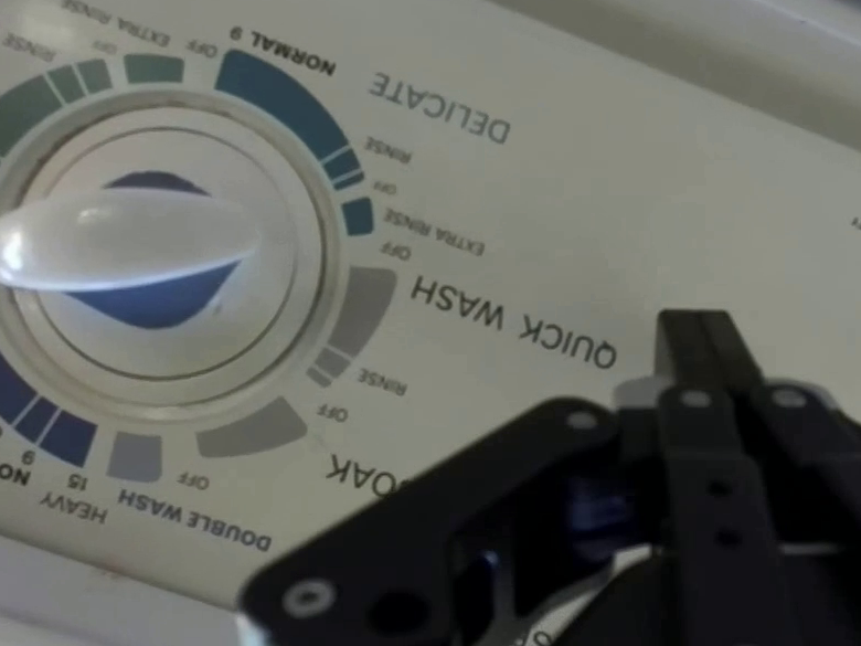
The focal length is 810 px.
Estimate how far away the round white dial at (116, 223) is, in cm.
14.3
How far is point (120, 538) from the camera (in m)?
0.17
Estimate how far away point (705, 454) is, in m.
0.11
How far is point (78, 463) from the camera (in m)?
0.17
